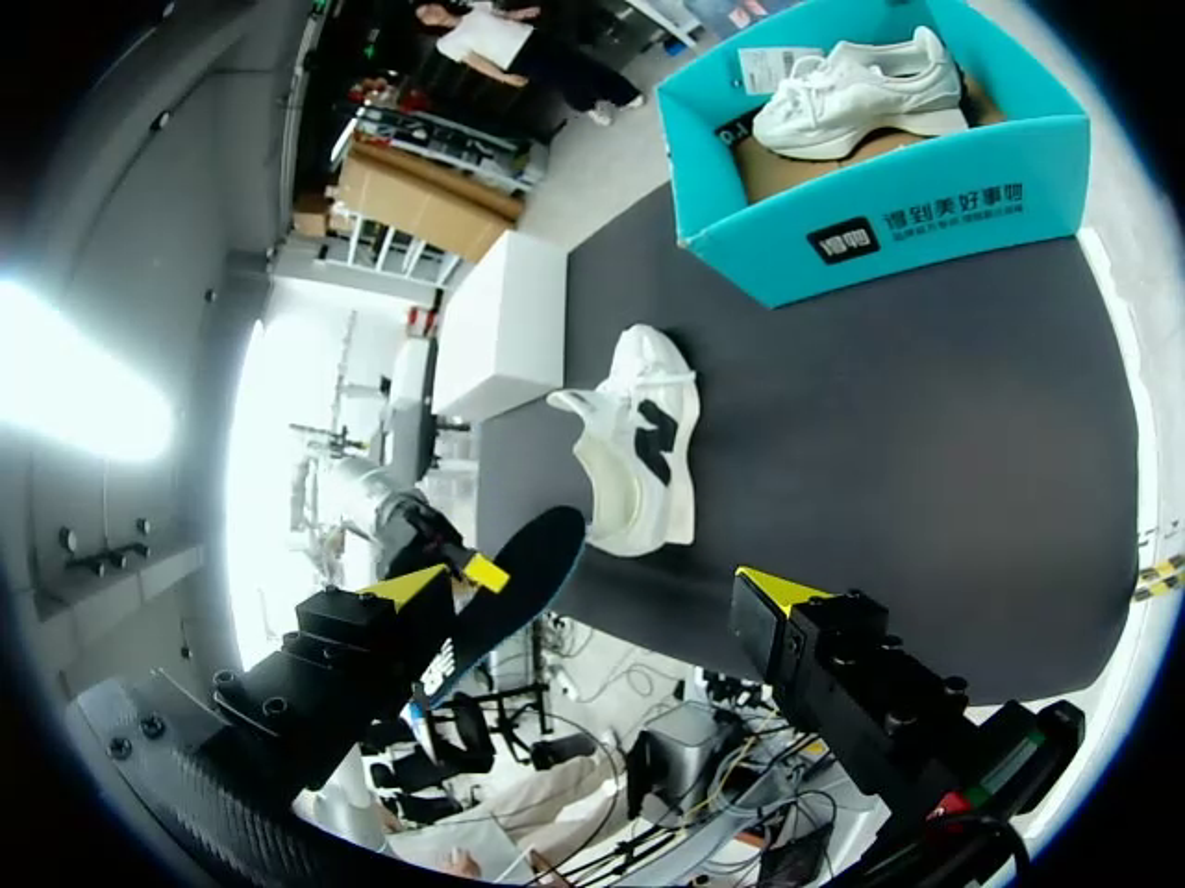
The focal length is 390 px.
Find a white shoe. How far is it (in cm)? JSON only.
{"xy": [634, 450], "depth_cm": 42.1}
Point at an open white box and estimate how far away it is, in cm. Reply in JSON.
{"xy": [497, 320], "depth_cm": 63.3}
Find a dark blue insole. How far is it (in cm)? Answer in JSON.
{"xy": [495, 602], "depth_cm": 34.4}
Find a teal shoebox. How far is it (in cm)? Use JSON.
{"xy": [871, 211], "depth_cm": 20.5}
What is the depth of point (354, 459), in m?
0.537
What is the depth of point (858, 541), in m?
0.289
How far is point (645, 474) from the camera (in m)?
0.420
